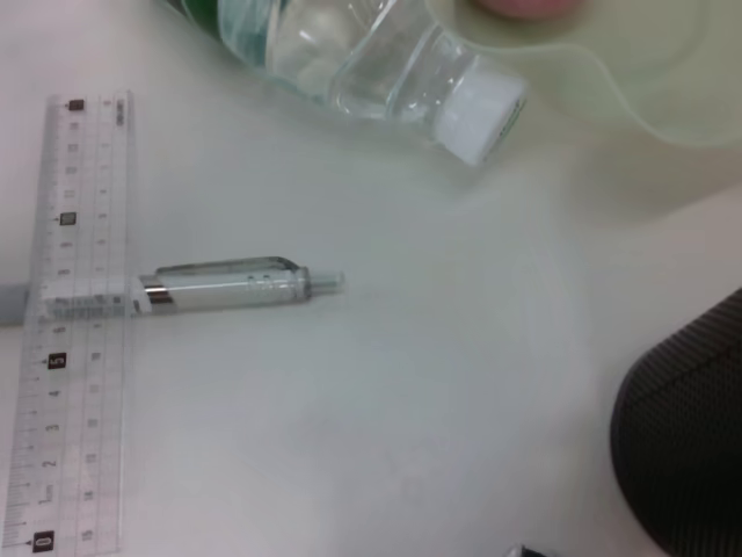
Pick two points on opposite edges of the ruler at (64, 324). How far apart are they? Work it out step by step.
Real span ≈ 3.2 cm
Edge pixels: (25, 322), (131, 328)
Span in pixels = sqrt((131 - 25)^2 + (328 - 322)^2) = 106 px
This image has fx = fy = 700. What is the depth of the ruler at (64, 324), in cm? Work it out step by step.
Depth = focal length * real span / span in pixels = 700 * 3.2 / 106 = 21.1 cm
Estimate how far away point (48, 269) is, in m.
0.223
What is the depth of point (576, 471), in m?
0.217
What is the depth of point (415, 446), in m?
0.216
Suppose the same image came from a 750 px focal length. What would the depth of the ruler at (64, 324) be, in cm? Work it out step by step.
Depth = focal length * real span / span in pixels = 750 * 3.2 / 106 = 22.6 cm
